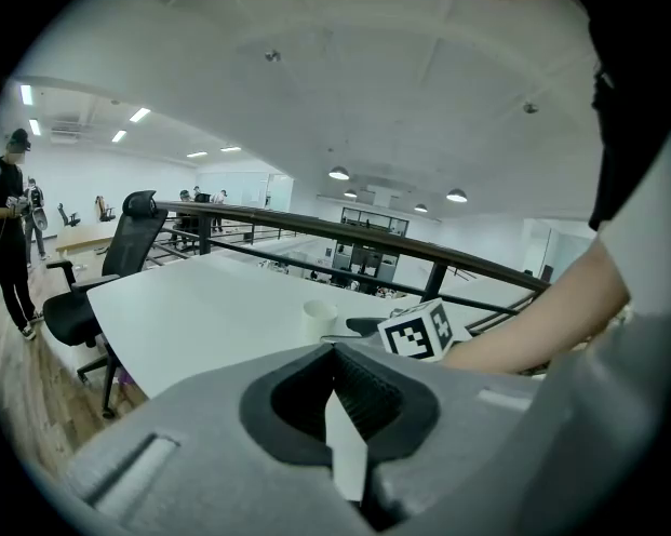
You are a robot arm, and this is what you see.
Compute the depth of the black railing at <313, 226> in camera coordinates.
0.745 metres
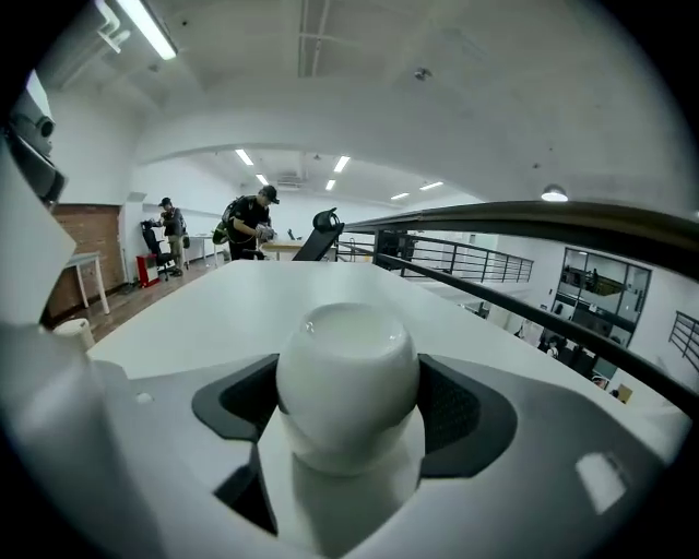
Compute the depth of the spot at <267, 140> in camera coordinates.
1.791 metres
